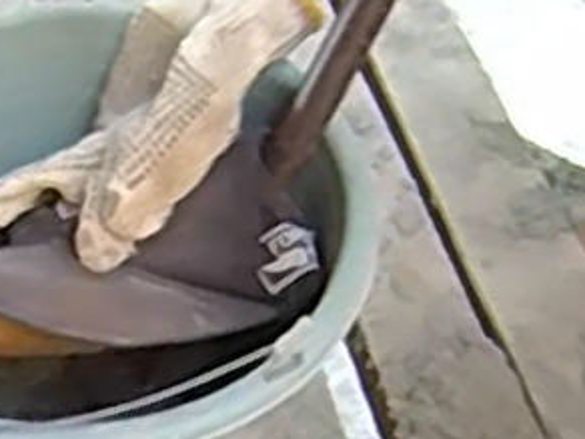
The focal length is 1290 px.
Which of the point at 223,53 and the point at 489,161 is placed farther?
the point at 489,161

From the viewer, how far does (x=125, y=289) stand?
0.529 m

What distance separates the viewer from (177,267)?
53.9 cm

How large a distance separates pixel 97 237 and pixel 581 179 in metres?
0.373

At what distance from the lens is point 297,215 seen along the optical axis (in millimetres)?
566

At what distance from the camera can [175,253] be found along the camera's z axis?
1.774 ft

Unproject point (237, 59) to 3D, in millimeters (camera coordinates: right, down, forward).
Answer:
(-24, -71, 567)

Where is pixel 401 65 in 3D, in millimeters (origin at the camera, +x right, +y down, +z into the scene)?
(71, -101, 845)

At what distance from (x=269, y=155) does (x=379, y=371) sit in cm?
17.3

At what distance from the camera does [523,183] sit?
2.521 feet

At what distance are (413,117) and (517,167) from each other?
0.076 metres

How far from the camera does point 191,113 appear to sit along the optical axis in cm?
54.9

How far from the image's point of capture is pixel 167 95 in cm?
55.6

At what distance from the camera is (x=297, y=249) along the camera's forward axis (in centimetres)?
55.4

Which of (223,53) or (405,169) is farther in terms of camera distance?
(405,169)

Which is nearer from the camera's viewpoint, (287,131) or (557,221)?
(287,131)

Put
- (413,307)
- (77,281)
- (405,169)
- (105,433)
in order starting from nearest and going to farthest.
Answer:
1. (105,433)
2. (77,281)
3. (413,307)
4. (405,169)

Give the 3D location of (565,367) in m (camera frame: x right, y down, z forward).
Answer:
(0.144, 0.078, 0.694)

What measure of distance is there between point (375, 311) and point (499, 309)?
0.223 feet

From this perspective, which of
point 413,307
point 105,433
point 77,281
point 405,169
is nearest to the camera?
point 105,433

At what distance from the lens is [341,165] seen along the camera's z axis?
55.2 cm

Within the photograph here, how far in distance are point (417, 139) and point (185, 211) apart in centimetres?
28.2

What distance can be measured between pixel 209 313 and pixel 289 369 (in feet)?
0.196
